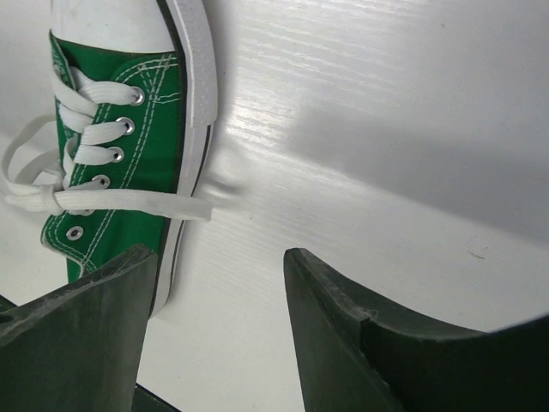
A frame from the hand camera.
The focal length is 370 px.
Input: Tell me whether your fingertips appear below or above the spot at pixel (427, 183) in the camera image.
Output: Below.
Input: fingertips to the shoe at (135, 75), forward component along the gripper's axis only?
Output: About 79 millimeters.
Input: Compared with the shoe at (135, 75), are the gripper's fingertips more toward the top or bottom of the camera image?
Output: Bottom.
